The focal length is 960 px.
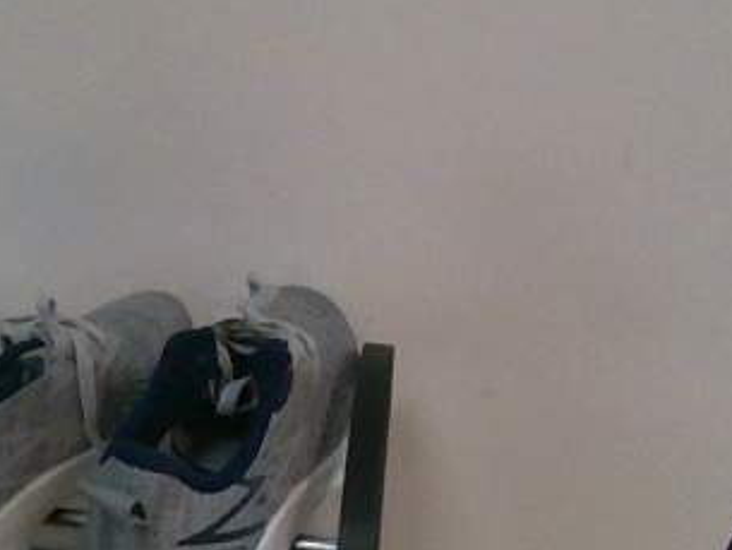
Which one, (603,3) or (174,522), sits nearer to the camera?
(174,522)

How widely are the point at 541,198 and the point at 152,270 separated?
243 millimetres

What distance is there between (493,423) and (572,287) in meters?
0.109

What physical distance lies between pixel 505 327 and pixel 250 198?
0.177 m

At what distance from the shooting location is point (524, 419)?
0.638 metres

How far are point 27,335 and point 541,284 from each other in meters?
0.308

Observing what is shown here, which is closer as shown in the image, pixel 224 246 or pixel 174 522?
pixel 174 522

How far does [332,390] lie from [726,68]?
270 millimetres

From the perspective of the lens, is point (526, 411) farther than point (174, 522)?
Yes

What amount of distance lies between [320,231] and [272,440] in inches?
7.30

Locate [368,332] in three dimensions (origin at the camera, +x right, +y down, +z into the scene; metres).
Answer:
(0.000, 0.037, 0.614)

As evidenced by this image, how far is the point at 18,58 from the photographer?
549mm

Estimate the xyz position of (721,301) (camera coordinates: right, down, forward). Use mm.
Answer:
(210, 17, 598)

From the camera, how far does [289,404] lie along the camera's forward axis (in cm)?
45.7

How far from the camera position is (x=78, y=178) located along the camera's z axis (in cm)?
58.2

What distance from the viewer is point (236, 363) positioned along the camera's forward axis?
0.479m

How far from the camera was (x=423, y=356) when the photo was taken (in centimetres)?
62.0

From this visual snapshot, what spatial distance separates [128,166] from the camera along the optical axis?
0.576 meters

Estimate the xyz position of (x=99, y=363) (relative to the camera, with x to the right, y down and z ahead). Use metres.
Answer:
(-0.129, 0.043, 0.449)

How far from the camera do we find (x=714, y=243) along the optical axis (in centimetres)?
58.2

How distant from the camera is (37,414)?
410mm
